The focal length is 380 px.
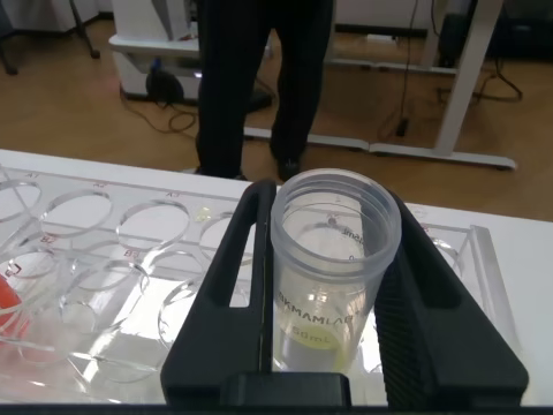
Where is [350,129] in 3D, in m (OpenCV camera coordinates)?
(0.350, -0.364, 1.745)

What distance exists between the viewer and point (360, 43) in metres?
2.669

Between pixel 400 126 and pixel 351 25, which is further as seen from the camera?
pixel 351 25

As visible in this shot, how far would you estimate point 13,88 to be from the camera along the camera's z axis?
2171mm

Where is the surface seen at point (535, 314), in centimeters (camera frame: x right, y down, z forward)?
(14.2, 5.9, 19.8)

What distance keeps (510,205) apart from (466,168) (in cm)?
24.2

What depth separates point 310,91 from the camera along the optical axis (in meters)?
1.211

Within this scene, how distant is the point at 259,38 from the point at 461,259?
993 mm

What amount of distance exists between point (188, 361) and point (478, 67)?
4.884 feet

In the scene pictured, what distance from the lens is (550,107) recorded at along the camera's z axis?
188.9 centimetres

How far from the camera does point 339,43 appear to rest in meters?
2.651

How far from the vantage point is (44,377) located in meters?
0.185

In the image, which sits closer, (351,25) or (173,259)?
(173,259)

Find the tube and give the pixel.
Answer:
(327, 271)

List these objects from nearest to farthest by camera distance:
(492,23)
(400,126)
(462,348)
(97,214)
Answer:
(462,348), (97,214), (492,23), (400,126)

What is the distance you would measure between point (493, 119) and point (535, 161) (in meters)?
0.369

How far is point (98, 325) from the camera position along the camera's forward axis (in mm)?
199

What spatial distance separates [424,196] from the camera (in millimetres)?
1378
